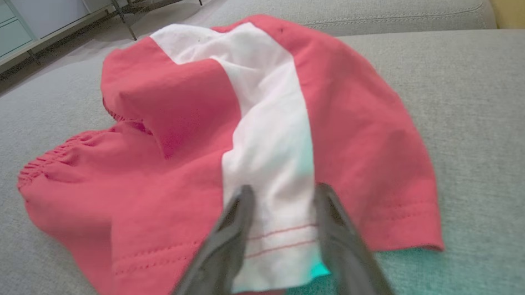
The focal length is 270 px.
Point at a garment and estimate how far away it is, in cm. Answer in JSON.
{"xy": [248, 102], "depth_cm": 13.6}
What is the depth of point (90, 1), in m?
2.093
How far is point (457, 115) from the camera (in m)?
0.155
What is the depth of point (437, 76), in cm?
19.0
